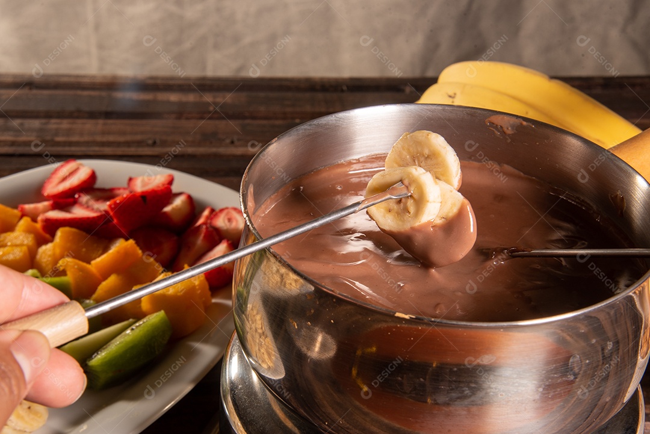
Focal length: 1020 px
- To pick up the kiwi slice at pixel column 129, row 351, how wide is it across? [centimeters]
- About 2 cm.
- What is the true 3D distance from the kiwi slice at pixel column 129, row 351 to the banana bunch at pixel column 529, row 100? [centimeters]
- They're about 31 cm apart.
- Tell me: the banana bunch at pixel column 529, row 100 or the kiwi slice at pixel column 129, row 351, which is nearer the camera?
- The nearer one is the kiwi slice.
